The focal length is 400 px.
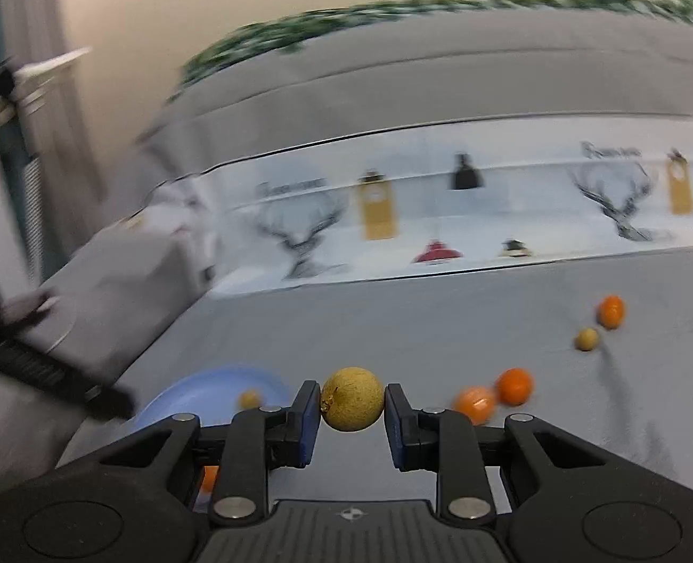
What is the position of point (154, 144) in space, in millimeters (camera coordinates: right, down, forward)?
(-417, -303, 762)

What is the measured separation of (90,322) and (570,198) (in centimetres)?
79.1

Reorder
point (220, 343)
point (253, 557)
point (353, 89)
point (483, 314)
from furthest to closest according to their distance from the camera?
point (353, 89)
point (220, 343)
point (483, 314)
point (253, 557)

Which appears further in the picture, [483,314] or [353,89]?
[353,89]

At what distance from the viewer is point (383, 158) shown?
68.9cm

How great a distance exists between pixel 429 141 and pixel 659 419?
0.56 metres

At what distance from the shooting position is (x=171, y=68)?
85.3cm

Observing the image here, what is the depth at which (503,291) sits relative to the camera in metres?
0.54

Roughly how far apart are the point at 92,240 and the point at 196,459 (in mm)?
655

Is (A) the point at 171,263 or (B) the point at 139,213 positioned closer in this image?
(A) the point at 171,263

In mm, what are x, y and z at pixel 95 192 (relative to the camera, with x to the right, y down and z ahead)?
(-744, -271, 994)

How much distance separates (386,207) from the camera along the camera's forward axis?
28.05 inches

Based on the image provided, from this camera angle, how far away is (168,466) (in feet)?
0.22

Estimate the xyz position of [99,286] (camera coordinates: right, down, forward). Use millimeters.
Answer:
(-352, 3, 491)

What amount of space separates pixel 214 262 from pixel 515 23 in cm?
74.9

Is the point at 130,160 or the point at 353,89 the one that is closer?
the point at 353,89

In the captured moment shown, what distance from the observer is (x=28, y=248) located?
2.766 feet

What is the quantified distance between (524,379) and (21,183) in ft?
3.79

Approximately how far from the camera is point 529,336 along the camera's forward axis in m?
0.44

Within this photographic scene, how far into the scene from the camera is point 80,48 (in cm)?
84.9

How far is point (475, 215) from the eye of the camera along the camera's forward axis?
677 millimetres

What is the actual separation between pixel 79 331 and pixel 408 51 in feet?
2.26

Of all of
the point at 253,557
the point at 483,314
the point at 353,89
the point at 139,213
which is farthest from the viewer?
the point at 139,213
